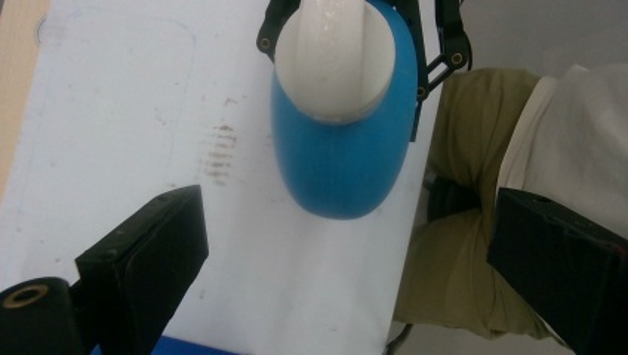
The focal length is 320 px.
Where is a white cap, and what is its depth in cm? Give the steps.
Location: (333, 51)
Edges: (276, 62), (393, 62)
Size in pixels = 393 - 276 = 117 px
Physical size ≈ 3.4 cm
Depth = focal length × physical size / size in pixels = 320 × 3.4 / 117 = 9.3 cm
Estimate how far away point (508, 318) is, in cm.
46.9
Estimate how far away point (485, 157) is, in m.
0.490
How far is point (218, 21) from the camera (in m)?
0.396
